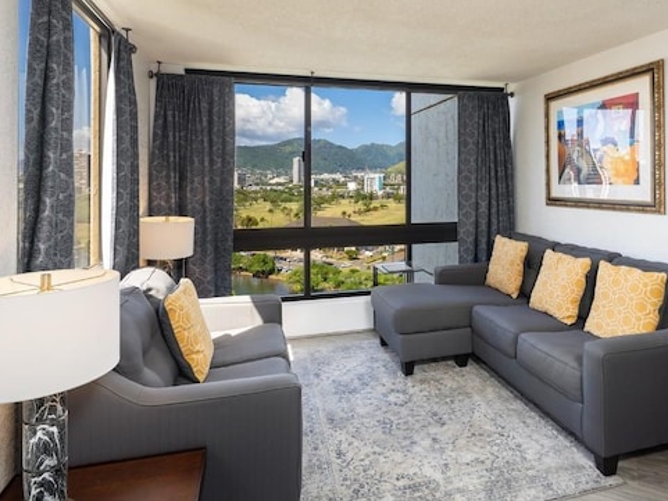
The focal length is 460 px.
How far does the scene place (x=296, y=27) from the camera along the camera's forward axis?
2.95 meters

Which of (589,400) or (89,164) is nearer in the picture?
(589,400)

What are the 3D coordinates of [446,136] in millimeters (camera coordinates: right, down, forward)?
(1186, -1196, 4720)

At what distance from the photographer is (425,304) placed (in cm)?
351

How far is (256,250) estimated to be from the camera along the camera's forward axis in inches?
172

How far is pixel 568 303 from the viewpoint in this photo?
120 inches

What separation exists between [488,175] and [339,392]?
261 cm

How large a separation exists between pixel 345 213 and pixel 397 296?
1.17 metres

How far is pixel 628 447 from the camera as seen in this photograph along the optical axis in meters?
2.19

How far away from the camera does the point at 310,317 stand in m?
4.45

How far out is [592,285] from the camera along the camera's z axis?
3.11 metres

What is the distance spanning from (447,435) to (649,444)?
103cm

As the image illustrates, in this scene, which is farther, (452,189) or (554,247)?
(452,189)

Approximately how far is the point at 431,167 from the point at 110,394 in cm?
383

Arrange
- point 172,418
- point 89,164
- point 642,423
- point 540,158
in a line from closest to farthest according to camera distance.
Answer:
point 172,418
point 642,423
point 89,164
point 540,158

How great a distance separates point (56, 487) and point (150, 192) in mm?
2832

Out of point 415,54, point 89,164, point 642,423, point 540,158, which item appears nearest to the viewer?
point 642,423

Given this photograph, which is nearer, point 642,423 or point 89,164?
point 642,423

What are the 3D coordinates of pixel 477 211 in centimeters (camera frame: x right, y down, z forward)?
(144, -39, 451)

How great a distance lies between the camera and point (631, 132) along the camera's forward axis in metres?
3.09

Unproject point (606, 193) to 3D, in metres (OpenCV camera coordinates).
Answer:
(2.10, -0.44, 3.37)

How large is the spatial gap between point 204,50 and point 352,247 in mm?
2142

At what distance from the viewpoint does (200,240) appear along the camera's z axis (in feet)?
13.2
